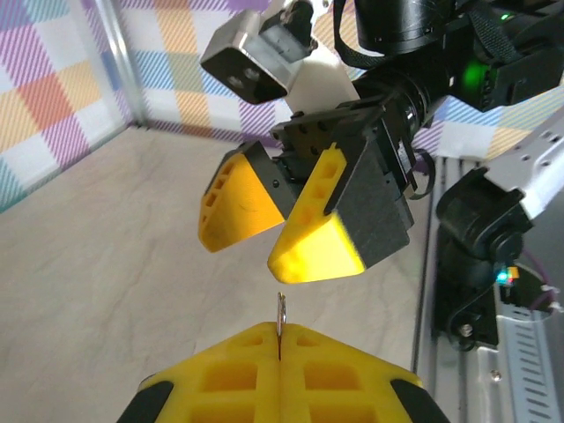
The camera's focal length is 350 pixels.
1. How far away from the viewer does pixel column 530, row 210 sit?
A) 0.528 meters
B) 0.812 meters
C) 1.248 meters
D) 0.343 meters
D
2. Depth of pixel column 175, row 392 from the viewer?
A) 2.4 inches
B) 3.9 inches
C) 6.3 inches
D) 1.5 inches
A
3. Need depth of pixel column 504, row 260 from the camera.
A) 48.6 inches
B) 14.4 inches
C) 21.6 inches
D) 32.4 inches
B
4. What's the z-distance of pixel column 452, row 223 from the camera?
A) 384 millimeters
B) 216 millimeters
A
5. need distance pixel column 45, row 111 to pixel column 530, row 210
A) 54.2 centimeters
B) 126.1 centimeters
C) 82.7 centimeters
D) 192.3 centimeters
C
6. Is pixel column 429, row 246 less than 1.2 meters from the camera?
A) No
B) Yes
B
